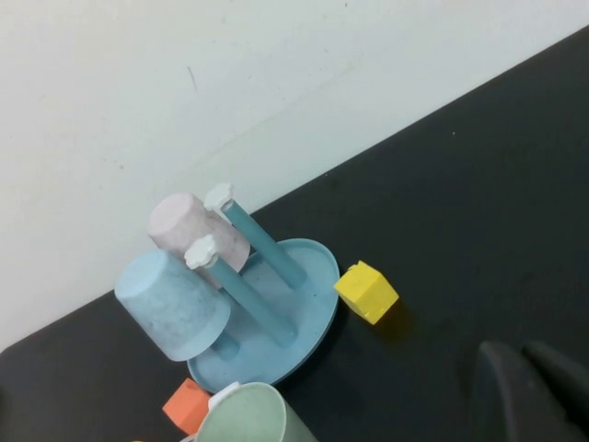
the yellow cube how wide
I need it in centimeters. 4.0
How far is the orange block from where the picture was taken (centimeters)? 41.9
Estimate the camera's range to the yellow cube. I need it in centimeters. 39.5
